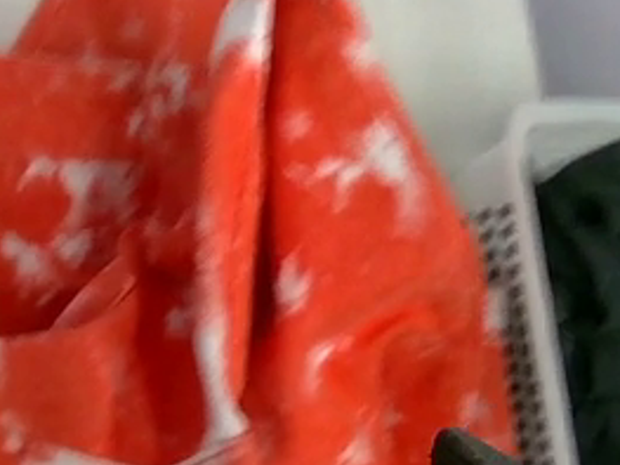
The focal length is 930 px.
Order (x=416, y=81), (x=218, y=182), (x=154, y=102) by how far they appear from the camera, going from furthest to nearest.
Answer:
(x=416, y=81), (x=154, y=102), (x=218, y=182)

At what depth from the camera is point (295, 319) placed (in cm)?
32.7

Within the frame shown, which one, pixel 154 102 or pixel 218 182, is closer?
pixel 218 182

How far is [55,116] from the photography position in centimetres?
37.1

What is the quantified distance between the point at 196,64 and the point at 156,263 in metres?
0.147

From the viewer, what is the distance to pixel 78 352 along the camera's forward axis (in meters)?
0.291

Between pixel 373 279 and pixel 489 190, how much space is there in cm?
20.2

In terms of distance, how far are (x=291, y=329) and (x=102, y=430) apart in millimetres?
79

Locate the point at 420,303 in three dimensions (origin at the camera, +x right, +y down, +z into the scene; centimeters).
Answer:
(4.1, 2.7, 35.5)

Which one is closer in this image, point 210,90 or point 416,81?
point 210,90

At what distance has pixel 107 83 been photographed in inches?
15.79

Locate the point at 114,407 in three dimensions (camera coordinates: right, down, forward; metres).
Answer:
(-0.063, 0.056, 0.291)

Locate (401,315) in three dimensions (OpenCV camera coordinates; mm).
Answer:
(34, 32, 355)

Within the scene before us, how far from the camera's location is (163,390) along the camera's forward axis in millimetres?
299

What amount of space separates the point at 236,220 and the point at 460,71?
1.324 feet

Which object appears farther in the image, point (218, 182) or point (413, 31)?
point (413, 31)

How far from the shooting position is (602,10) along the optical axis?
2.666ft

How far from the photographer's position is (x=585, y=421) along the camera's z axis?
60.3 centimetres

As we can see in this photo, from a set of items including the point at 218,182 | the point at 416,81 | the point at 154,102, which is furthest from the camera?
the point at 416,81

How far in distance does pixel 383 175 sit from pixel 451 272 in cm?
4.9

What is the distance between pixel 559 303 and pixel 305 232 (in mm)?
314

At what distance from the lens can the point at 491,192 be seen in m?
0.517

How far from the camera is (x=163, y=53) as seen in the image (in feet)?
1.457
